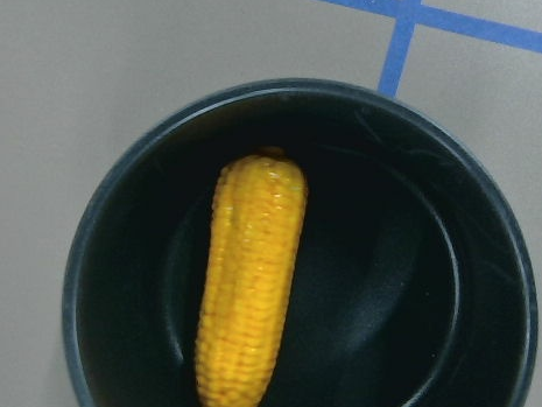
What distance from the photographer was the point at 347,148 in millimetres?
270

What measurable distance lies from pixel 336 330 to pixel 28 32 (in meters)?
0.23

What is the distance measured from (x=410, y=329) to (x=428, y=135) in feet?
0.39

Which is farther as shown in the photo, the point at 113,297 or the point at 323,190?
the point at 323,190

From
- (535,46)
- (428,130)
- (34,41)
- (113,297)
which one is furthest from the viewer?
(34,41)

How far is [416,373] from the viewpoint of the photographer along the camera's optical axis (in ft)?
0.88

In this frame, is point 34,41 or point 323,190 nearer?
point 323,190

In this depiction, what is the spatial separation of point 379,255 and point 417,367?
0.06 metres

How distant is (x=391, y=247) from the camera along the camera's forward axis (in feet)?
0.89

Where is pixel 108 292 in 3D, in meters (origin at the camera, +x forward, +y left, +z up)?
(0.231, 0.069, -0.038)

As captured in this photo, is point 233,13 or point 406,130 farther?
point 233,13

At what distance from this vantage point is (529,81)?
0.876 ft

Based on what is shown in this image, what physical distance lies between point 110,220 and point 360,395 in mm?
153

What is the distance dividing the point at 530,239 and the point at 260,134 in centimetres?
14.5

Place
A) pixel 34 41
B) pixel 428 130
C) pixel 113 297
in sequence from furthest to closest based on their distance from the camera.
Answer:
pixel 34 41 → pixel 113 297 → pixel 428 130

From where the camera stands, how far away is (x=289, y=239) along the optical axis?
0.24 meters

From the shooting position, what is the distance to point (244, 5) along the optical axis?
0.948ft

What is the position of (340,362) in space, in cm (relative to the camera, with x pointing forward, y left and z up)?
(27.4, -3.6, -8.2)

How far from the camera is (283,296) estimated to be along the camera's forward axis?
0.25 metres

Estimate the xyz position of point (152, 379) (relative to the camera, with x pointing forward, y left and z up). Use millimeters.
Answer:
(253, 56, -83)

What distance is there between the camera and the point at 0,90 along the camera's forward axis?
0.30 m

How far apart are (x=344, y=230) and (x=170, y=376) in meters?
0.11

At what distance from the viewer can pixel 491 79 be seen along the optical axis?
270mm
